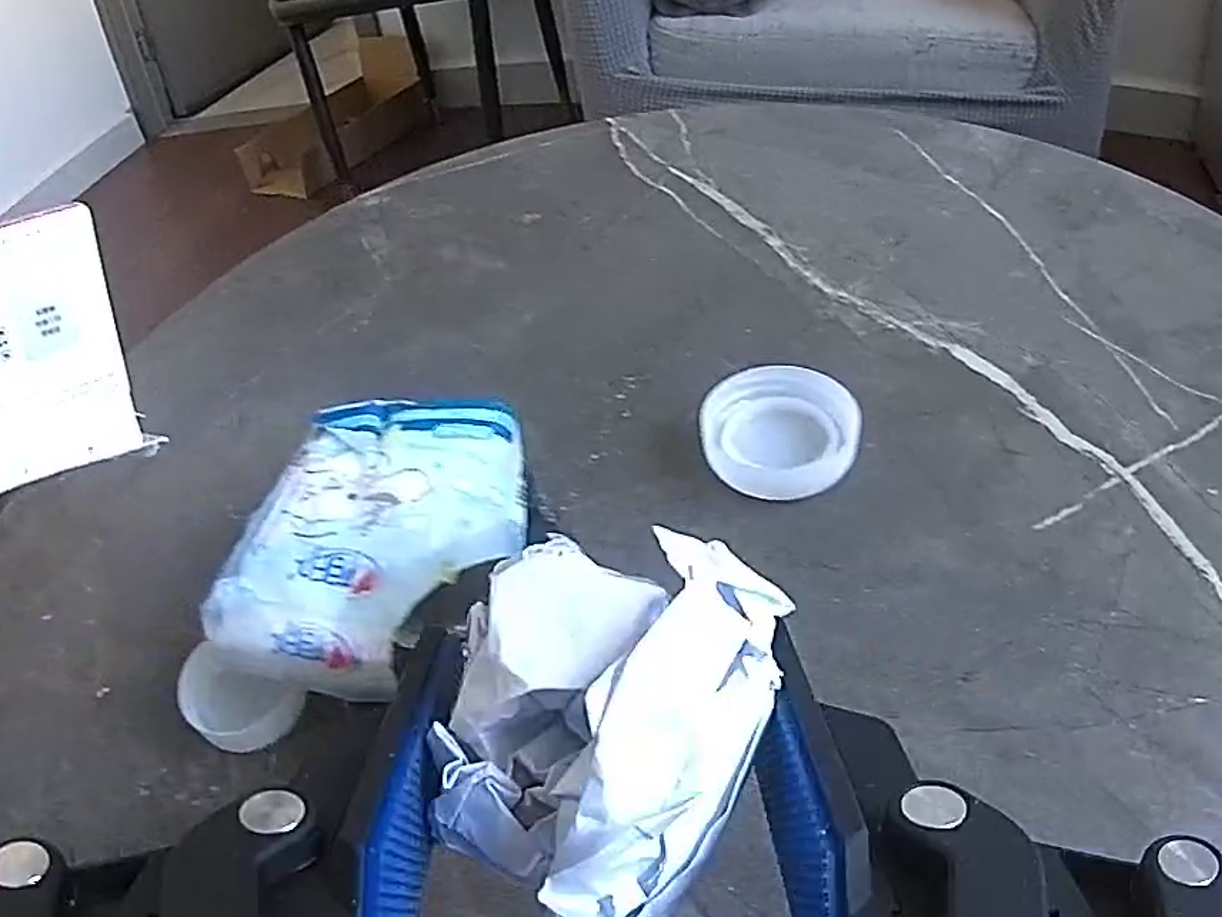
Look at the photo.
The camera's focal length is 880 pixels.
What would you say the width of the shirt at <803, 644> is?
I can't tell, because I don't see any shirt.
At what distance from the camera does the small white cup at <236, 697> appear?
Looks like 18.6 centimetres.
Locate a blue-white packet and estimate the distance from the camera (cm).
<373, 546>, 16.9 centimetres
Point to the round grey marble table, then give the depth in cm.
<958, 336>, 25.0 centimetres
